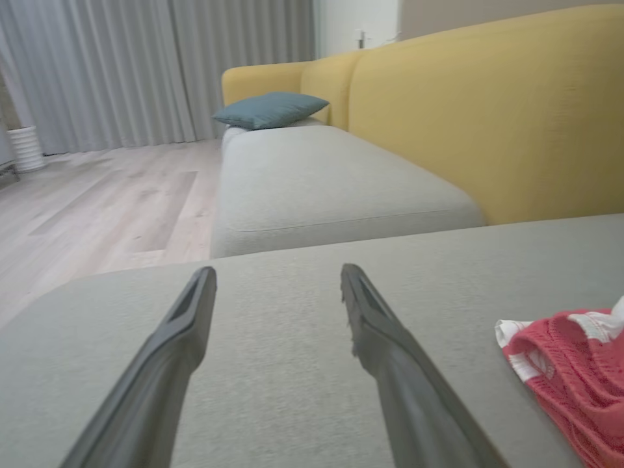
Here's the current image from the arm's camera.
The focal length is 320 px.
What's the camera's distance to the garment near (615, 370), in millimeters? No need to be exact.

That's 200 millimeters.

Nearer to camera: the spot at (91, 43), or the blue pillow near (271, 106)?

Should be the blue pillow near (271, 106).

What is the distance between the camera and the spot at (474, 140), in millimeters? No need to be exact.

Its depth is about 749 millimeters.

